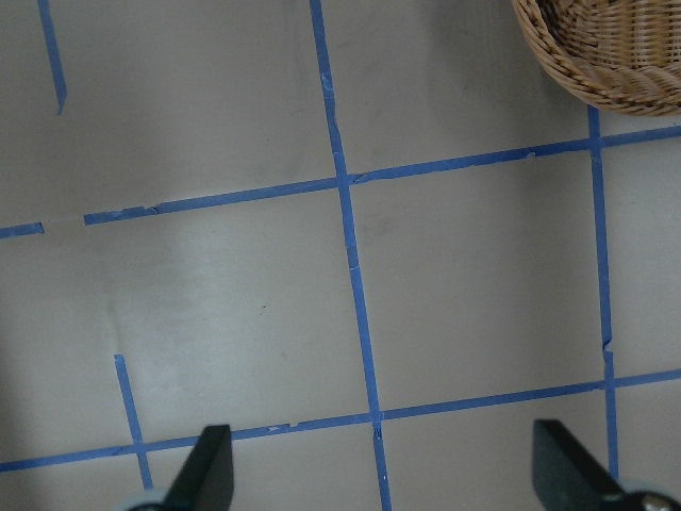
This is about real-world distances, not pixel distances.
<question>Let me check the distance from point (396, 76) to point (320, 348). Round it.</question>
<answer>27 cm</answer>
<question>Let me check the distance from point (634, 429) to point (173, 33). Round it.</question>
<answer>59 cm</answer>
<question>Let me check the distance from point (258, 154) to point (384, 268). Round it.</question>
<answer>16 cm</answer>
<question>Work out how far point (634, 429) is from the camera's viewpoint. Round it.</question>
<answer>50 cm</answer>
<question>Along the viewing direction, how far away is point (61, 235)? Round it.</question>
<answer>47 cm</answer>
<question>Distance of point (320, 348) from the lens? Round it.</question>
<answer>49 cm</answer>
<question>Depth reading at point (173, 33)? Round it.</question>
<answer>44 cm</answer>
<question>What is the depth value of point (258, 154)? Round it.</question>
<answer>46 cm</answer>
